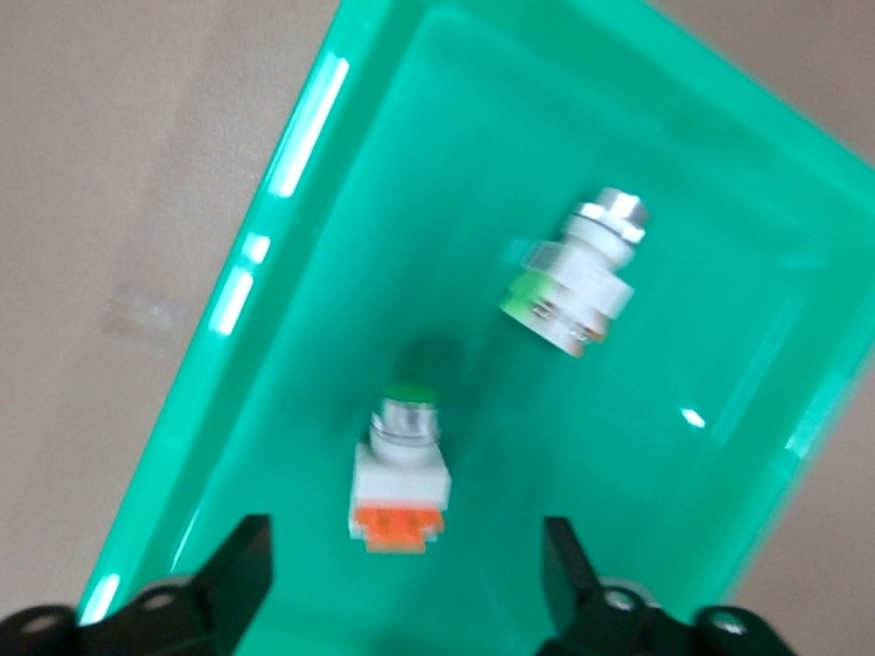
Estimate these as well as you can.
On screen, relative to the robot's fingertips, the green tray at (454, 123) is higher.
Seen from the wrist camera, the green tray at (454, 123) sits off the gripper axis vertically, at 14.2 centimeters up.
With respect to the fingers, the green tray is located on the right.
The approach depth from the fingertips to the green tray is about 5.9 centimeters.
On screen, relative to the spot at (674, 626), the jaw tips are higher.
